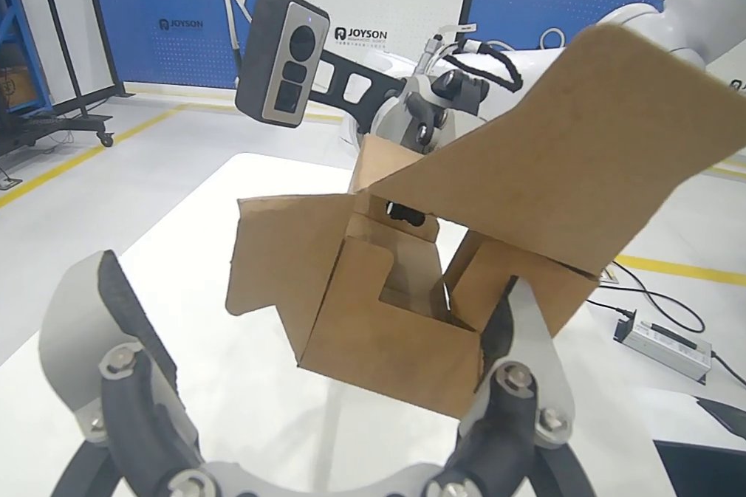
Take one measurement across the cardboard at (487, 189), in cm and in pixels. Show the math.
Actual size ≈ 12.3 cm
Edges: (296, 356), (653, 45)
Apparent size = √((653 − 296)² + (356 − 45)²) = 473 px
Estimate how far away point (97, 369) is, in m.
0.077
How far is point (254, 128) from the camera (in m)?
2.727
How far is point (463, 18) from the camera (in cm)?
239.4
